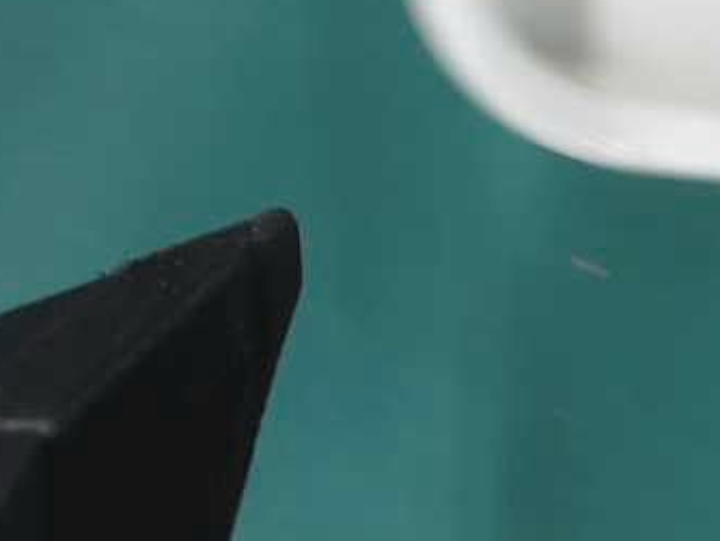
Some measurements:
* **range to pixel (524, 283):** 248 mm.
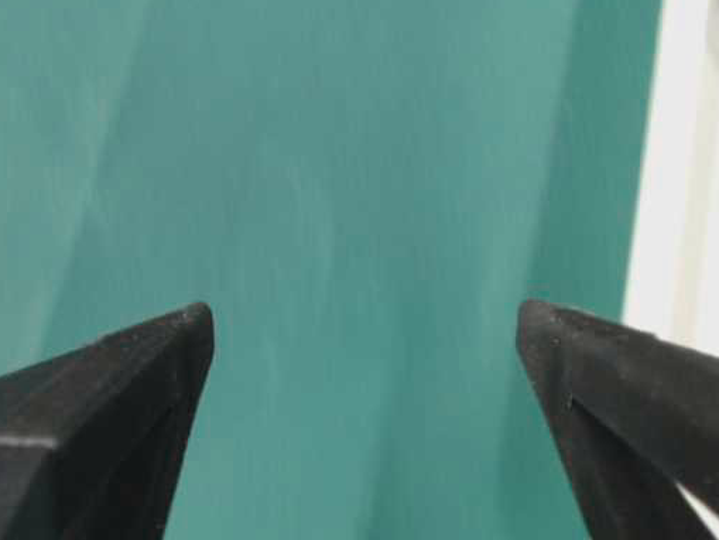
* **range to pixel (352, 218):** 258 mm.
